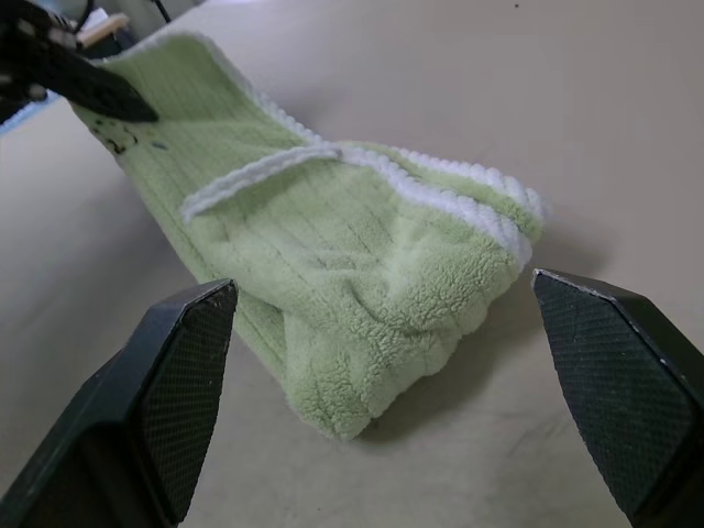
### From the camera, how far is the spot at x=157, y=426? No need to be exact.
6 cm.

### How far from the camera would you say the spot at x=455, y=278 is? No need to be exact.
14 cm.

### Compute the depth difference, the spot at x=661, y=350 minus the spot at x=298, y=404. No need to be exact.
-8 cm.

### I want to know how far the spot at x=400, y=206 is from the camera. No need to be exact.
19 cm.

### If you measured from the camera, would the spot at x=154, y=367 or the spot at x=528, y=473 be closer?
The spot at x=154, y=367.

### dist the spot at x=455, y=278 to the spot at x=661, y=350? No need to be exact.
8 cm.

